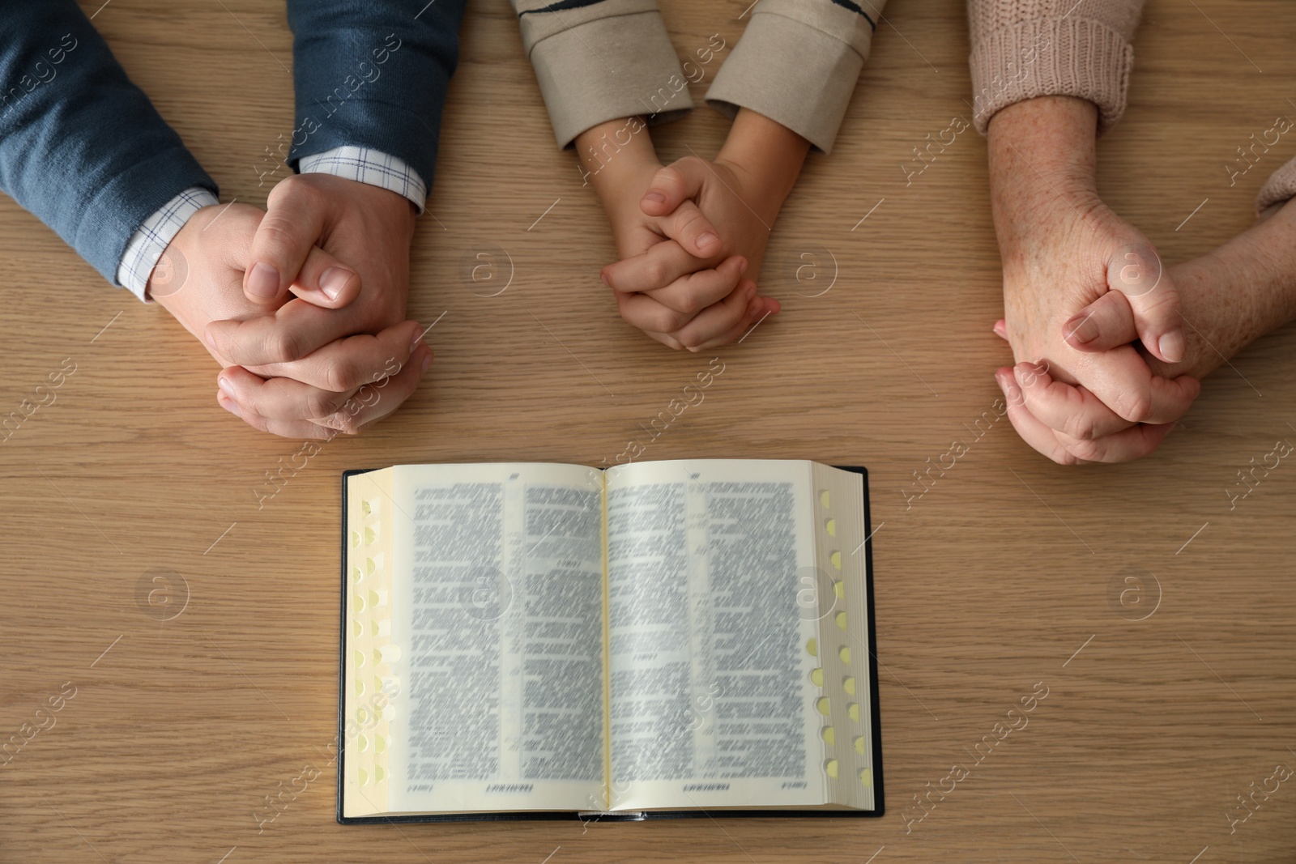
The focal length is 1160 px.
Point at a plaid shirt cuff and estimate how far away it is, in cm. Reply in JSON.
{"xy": [369, 170], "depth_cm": 69.7}
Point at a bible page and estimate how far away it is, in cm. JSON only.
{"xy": [713, 636], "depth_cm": 64.8}
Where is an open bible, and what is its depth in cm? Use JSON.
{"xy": [606, 643], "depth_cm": 65.2}
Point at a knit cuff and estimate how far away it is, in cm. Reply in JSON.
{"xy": [1051, 66], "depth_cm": 73.1}
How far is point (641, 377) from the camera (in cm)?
71.8
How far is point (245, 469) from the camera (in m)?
0.691
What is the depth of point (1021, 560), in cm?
69.5
